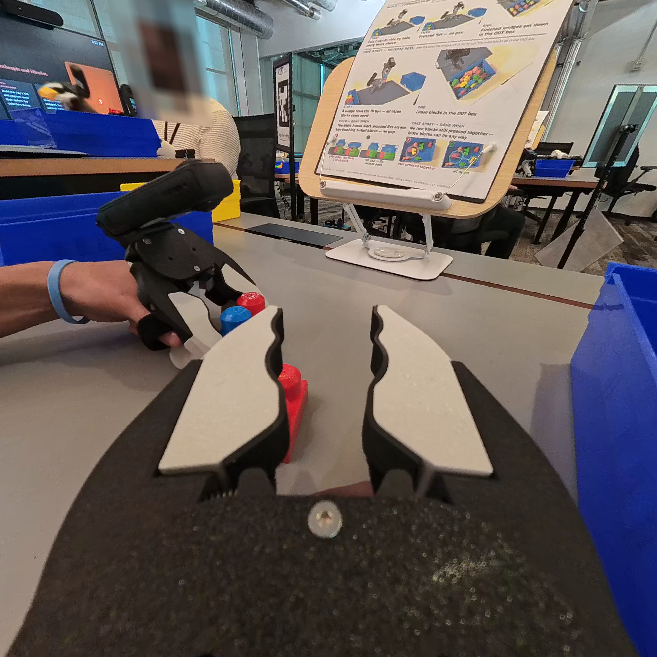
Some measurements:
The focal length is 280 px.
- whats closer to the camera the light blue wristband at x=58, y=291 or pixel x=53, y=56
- the light blue wristband at x=58, y=291
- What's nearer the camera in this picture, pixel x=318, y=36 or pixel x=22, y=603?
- pixel x=22, y=603
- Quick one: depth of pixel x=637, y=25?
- about 12.2 feet
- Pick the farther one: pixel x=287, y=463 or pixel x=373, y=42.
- pixel x=373, y=42
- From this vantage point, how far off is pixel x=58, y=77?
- about 9.0 feet
